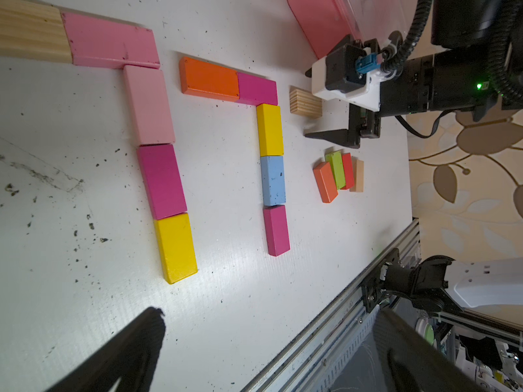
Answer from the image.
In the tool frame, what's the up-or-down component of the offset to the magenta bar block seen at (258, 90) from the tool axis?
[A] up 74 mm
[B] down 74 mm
A
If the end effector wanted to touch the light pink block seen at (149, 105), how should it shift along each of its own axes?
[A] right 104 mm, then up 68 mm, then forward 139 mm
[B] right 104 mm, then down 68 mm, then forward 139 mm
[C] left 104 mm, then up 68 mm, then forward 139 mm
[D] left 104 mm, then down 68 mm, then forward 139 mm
C
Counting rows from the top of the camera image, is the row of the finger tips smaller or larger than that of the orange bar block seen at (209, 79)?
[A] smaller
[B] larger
B
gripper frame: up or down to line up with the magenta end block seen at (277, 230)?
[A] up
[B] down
B
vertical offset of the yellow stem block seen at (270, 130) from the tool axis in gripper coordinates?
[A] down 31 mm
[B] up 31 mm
B
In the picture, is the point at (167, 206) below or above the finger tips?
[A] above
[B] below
A
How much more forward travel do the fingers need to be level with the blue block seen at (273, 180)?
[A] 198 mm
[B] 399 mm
A
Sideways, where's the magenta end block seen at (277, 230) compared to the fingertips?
Right 10 mm
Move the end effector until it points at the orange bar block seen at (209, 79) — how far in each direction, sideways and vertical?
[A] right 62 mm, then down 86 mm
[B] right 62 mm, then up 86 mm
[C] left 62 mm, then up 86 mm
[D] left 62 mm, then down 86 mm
C
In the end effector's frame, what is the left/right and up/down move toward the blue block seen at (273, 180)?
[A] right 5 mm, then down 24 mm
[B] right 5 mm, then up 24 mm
A
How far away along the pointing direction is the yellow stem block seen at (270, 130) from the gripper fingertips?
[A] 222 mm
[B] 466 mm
A
